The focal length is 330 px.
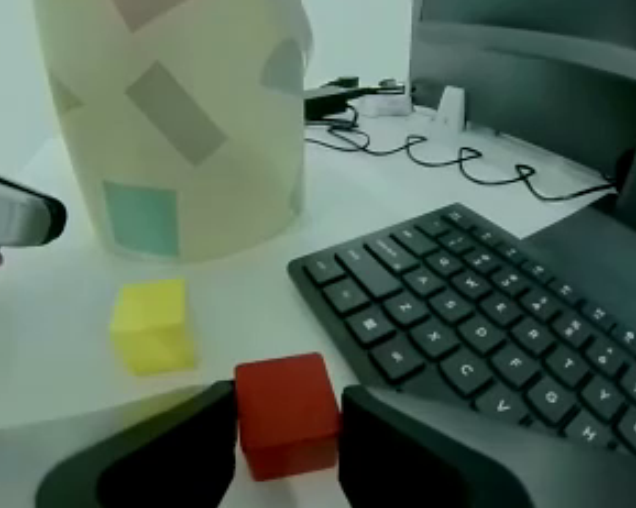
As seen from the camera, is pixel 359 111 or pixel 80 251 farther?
pixel 359 111

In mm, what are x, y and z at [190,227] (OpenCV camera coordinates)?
(-73, -15, 182)

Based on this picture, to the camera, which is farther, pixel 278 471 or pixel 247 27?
pixel 247 27

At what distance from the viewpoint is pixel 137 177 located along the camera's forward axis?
0.158 m

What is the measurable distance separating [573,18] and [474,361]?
206mm

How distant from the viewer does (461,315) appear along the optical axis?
14.0 centimetres

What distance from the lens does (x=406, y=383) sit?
0.118 meters

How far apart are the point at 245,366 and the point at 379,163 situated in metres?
0.269

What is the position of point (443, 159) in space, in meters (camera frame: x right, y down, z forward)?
(0.136, -0.101, 0.339)

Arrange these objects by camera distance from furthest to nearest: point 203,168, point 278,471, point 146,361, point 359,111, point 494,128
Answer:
point 359,111
point 494,128
point 203,168
point 146,361
point 278,471

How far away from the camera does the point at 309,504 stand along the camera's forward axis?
9.6 centimetres

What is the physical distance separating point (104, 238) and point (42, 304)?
0.188 ft

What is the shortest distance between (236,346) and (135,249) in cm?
9.7

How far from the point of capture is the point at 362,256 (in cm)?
17.5

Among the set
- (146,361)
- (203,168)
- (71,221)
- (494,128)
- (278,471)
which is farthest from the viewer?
(494,128)

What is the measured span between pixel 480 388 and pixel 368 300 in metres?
0.059

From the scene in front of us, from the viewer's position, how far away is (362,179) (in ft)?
0.968

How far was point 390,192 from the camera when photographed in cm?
27.4

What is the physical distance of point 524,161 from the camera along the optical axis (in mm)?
337

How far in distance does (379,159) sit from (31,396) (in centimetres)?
33.7

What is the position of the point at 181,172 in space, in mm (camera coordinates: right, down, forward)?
(-71, -42, 162)

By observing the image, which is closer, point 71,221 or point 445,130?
point 71,221

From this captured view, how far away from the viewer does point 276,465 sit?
0.334ft
